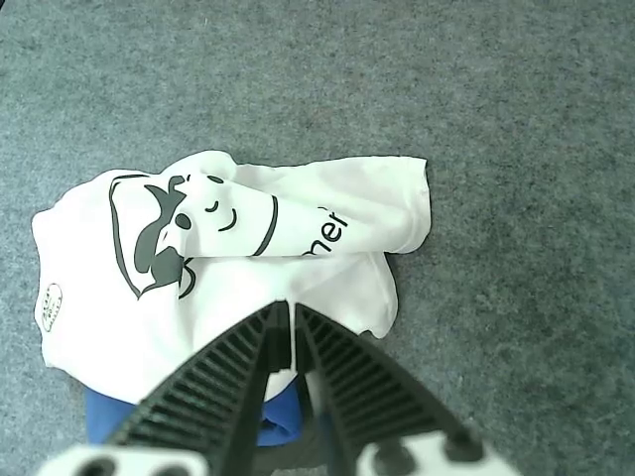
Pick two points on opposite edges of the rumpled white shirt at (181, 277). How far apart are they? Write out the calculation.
True span ≈ 26.3 cm
Edges: (39, 330), (428, 186)
Apparent span = √((428 − 39)² + (330 − 186)²) = 415 px
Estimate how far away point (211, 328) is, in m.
0.24
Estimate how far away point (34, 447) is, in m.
0.31
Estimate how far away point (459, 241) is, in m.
0.31
